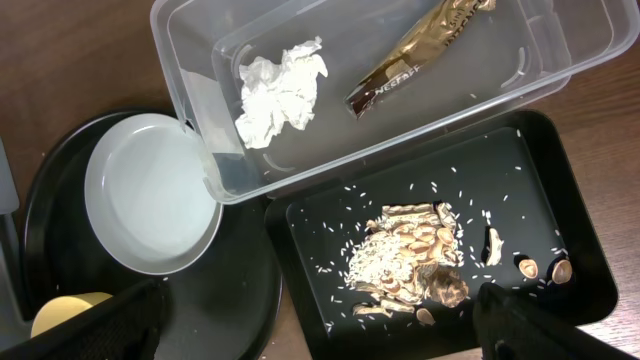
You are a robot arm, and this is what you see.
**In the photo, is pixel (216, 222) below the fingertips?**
No.

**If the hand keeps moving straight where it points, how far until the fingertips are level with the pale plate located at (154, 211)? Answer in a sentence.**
The forward distance from the fingertips along the gripper's pointing direction to the pale plate located at (154, 211) is 0.270 m.

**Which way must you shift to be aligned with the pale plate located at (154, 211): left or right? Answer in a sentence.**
In the photo, the pale plate located at (154, 211) is found to the left of the gripper.

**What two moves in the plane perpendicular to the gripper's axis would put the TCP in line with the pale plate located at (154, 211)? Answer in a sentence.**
To center the pale plate located at (154, 211) on the tool axis, the gripper moves 0.201 m to the left and 0.129 m down.

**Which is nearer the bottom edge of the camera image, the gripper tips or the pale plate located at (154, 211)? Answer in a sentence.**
The gripper tips are nearer the bottom of the camera image than the pale plate located at (154, 211).

